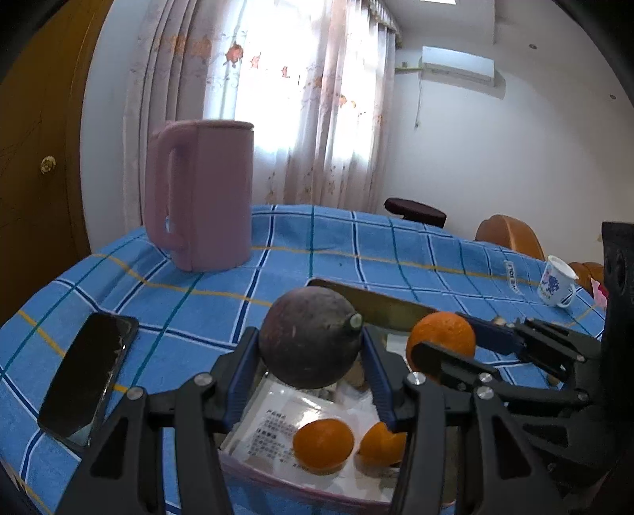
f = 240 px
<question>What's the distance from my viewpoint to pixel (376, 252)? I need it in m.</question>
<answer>0.428m</answer>
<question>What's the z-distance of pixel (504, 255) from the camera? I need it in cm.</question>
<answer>44.0cm</answer>
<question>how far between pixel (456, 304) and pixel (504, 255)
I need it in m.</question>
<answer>0.277m</answer>
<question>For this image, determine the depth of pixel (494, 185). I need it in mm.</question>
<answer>1826mm</answer>
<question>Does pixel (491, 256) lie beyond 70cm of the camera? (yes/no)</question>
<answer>No</answer>
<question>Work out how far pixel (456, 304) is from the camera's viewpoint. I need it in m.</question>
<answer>0.326m</answer>
